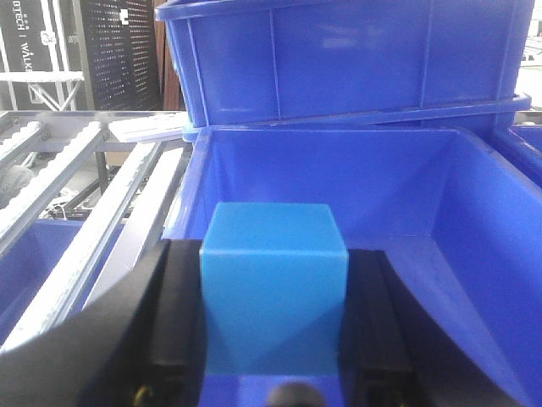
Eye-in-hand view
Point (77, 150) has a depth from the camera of 91 cm.
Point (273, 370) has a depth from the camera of 11 cm.
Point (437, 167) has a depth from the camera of 57 cm.
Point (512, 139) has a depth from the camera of 53 cm.
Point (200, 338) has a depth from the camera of 10 cm.
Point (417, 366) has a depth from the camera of 7 cm.
